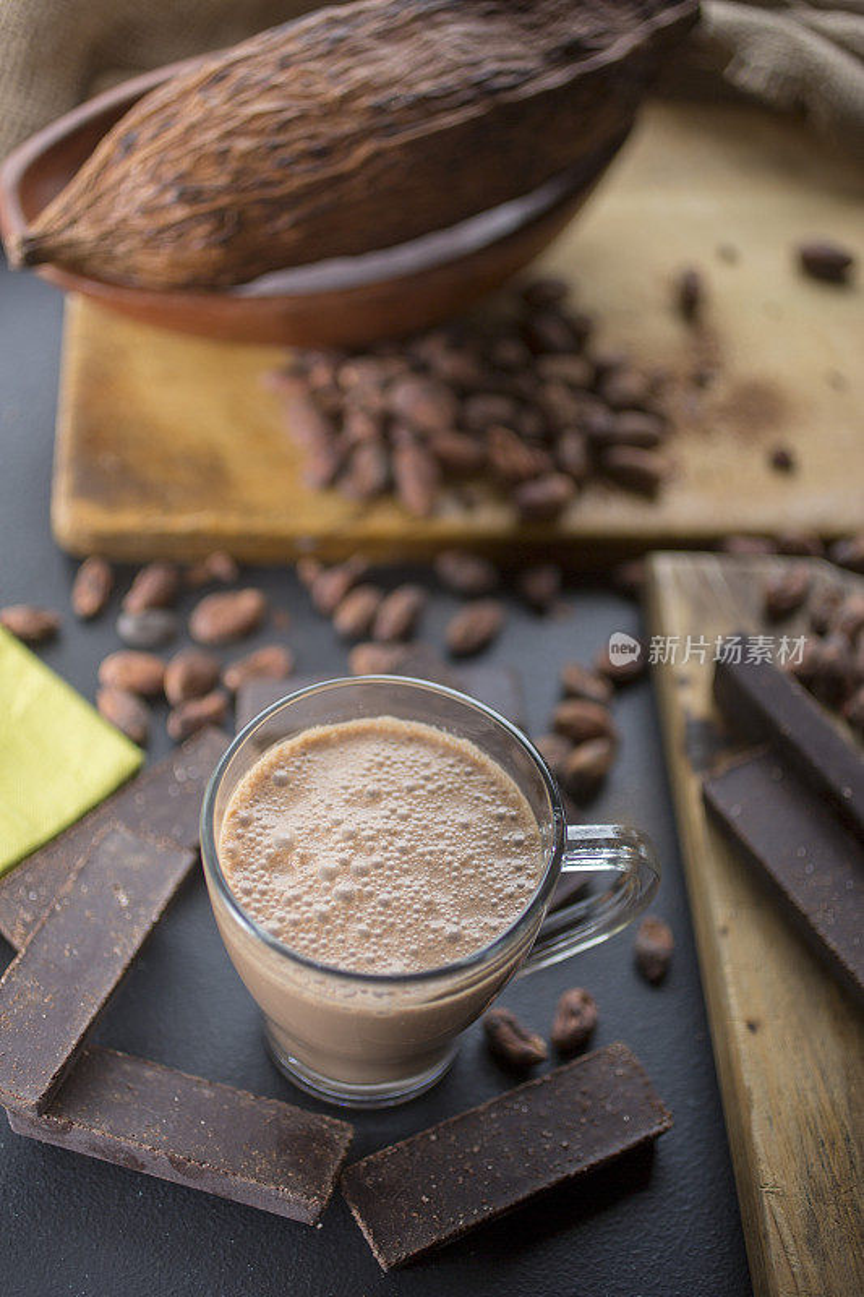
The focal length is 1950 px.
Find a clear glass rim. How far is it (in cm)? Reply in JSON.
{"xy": [347, 971], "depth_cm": 40.9}
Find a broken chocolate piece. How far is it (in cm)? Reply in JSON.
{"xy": [503, 1155], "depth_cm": 46.2}
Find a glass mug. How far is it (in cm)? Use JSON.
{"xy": [428, 1004], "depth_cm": 42.6}
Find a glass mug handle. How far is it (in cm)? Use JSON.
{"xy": [605, 903], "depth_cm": 47.9}
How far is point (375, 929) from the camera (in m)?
0.44
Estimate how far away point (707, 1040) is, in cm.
50.3
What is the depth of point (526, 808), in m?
0.46
